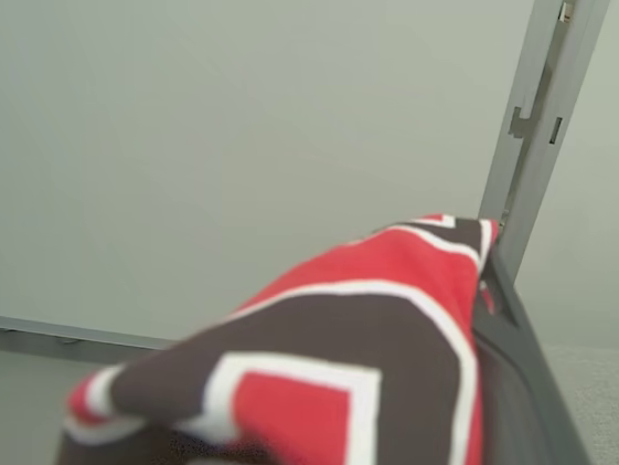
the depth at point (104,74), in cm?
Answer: Roughly 71.6 centimetres
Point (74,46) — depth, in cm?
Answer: Roughly 70.8 centimetres
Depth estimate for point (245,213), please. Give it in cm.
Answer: Roughly 76.7 centimetres
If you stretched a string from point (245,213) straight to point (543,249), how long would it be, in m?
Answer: Roughly 0.416 metres
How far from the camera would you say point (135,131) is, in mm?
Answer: Roughly 742 millimetres
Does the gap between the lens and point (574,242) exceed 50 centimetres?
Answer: Yep
